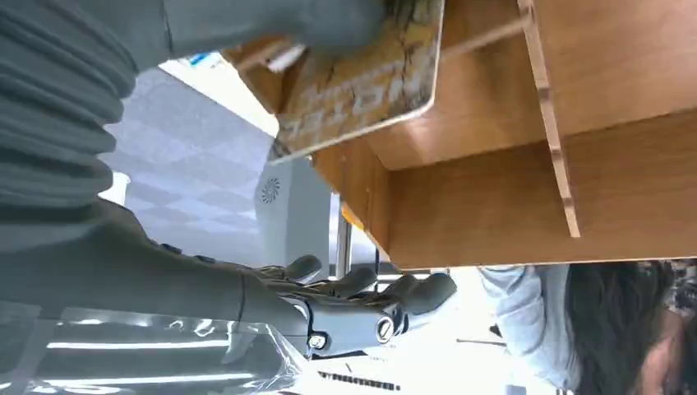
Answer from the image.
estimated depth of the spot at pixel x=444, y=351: 175 inches
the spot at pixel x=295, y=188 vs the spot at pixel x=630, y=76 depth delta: 40 inches
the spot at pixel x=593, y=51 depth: 5 inches
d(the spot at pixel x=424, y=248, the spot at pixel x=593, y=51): 5 inches
